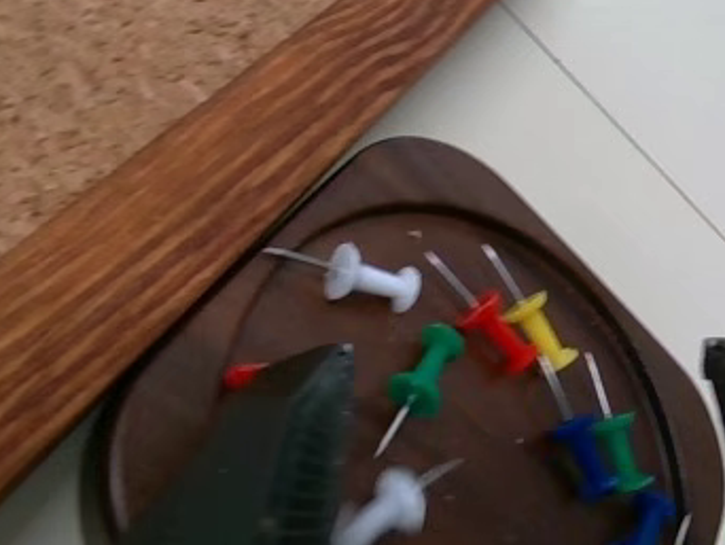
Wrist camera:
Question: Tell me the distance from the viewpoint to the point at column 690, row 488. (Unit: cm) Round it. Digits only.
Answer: 15

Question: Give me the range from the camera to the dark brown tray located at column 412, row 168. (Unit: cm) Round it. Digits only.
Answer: 14

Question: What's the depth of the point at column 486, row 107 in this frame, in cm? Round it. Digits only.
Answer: 18

